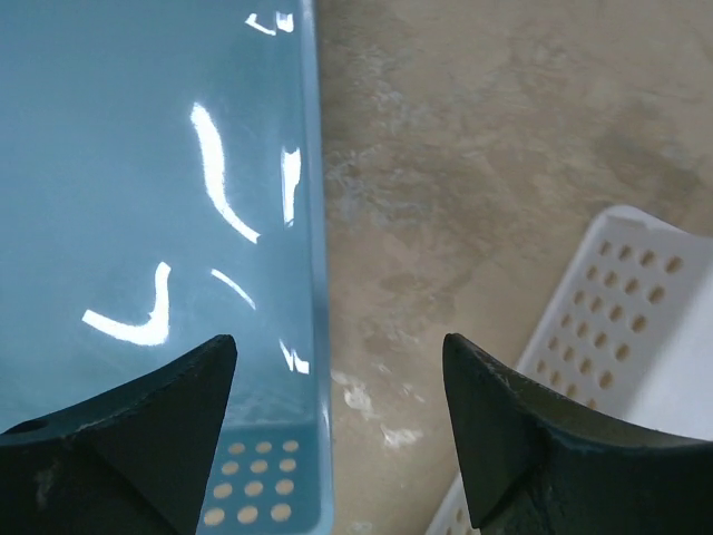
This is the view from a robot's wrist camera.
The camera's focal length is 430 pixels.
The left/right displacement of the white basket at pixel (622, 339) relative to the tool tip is 13.6 cm to the right.
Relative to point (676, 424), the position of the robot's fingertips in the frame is higher.
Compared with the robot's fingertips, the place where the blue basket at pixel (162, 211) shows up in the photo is higher.
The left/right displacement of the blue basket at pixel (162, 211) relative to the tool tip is 9.9 cm to the left.
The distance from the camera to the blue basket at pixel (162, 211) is 23.2 cm.
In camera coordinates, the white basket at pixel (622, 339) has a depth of 21.1 cm.
